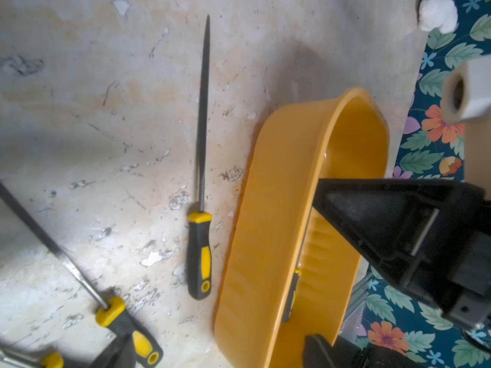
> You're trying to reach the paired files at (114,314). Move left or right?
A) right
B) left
B)
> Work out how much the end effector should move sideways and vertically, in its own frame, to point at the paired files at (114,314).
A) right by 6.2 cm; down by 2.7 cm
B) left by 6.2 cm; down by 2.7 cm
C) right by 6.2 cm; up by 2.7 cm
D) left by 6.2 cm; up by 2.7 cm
B)
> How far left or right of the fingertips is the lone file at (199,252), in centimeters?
Left by 1.7 cm.
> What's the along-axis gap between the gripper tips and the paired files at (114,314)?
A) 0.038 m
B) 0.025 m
A)
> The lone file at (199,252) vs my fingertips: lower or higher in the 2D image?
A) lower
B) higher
B)
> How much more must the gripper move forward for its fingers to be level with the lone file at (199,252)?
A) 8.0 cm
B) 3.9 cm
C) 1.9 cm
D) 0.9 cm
A)
